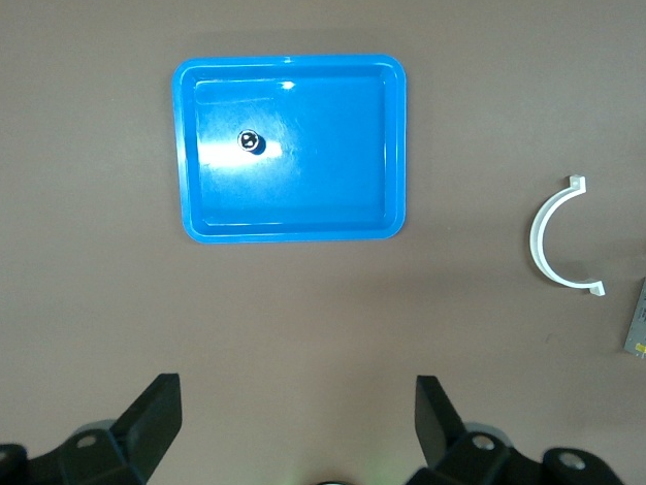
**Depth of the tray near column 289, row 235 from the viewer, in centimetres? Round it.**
61 centimetres

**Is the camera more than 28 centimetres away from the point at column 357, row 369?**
yes

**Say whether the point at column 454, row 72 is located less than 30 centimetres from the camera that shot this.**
no

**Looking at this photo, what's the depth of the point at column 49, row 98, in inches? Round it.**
23 inches

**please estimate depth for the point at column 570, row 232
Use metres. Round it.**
0.64 metres

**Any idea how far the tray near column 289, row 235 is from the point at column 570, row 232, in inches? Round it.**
18 inches

